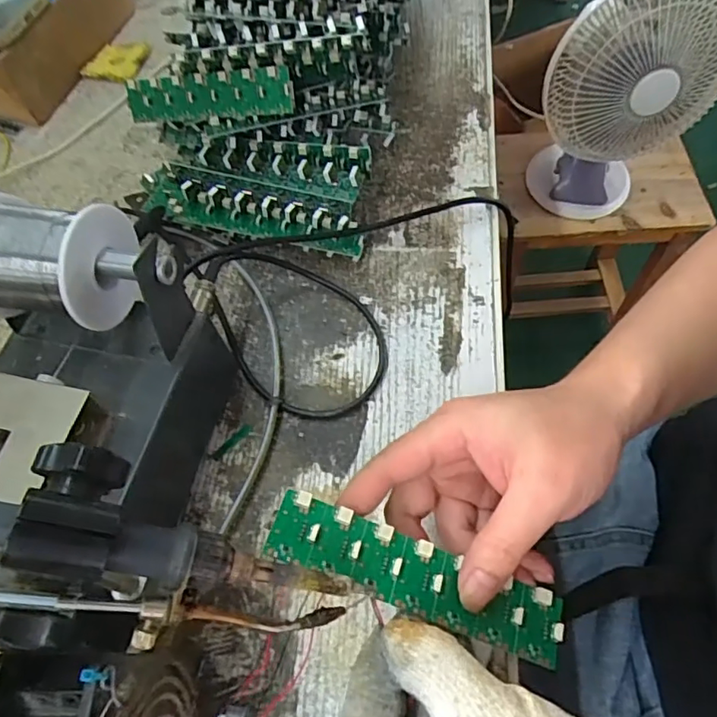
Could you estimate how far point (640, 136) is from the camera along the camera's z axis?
0.651 metres

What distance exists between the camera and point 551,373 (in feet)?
3.822

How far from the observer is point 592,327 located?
1.137 meters

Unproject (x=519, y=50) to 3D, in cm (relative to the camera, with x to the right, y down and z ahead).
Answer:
(34.1, -65.1, 116.0)

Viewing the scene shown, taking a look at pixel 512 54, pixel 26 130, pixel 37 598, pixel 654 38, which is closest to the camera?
pixel 37 598

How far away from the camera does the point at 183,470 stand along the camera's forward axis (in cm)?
34.5

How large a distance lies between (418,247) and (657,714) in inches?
13.87

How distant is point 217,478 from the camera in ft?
1.127

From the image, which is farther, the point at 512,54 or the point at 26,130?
the point at 512,54

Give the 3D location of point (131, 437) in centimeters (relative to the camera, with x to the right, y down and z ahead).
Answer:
(-11.9, 4.1, 28.6)

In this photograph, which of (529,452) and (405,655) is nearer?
(405,655)

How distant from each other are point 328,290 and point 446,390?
0.380 ft

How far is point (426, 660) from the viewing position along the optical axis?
19.7 cm

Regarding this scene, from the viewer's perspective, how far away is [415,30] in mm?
539

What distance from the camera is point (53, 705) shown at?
0.641ft

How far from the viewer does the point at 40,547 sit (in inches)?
6.95

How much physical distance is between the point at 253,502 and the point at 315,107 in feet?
0.970

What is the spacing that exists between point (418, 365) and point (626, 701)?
0.249 m

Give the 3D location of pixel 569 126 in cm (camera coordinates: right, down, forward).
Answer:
(24.7, -27.2, 64.2)

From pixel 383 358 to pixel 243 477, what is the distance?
4.71 inches

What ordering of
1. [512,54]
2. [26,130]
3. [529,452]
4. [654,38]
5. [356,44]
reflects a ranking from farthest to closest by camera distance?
[512,54] → [654,38] → [26,130] → [356,44] → [529,452]

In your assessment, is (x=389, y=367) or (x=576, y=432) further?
(x=389, y=367)

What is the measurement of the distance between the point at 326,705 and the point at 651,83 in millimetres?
647
